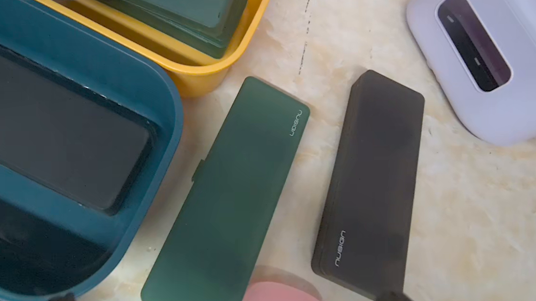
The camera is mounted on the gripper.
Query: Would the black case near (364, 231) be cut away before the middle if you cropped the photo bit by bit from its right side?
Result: yes
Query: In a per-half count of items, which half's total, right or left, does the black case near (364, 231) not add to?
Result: left
